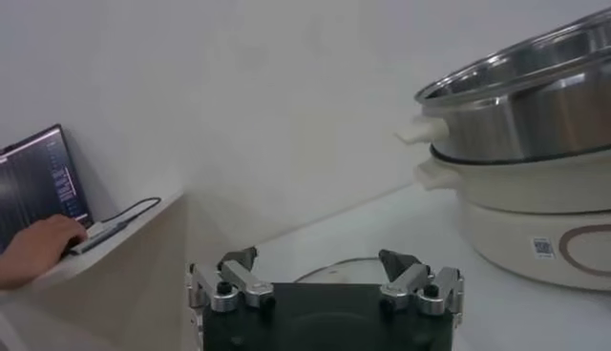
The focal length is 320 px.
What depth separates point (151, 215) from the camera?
23.73 inches

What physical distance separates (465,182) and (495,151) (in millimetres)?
64

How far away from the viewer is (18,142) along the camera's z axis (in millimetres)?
752

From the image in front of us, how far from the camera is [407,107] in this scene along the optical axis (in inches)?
26.15

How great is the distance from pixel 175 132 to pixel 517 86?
67.3cm

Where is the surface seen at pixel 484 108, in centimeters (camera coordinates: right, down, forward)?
(15.9, -6.1, 27.9)

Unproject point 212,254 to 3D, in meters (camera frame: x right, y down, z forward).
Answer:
(-0.241, 0.197, 0.798)

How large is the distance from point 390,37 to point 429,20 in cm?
7.9

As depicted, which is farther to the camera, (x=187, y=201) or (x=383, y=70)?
(x=187, y=201)

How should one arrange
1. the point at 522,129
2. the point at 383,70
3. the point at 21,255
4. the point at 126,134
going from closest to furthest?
the point at 522,129 → the point at 21,255 → the point at 383,70 → the point at 126,134

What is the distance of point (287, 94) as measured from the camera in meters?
0.681

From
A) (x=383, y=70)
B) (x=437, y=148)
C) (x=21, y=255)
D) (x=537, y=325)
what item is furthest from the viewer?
(x=383, y=70)

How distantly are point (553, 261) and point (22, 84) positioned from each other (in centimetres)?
104.8

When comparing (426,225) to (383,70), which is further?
(383,70)

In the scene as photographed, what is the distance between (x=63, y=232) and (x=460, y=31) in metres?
0.811

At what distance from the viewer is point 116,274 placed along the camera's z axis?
2.750 ft

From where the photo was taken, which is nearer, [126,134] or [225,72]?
[225,72]

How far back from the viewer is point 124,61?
698 mm

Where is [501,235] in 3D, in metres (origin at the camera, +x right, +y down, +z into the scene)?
(0.212, 0.064, 0.339)

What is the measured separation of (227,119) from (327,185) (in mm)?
271

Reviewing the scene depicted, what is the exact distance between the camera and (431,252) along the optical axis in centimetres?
46.3

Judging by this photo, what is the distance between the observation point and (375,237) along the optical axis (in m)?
0.562

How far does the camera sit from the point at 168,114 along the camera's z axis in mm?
718
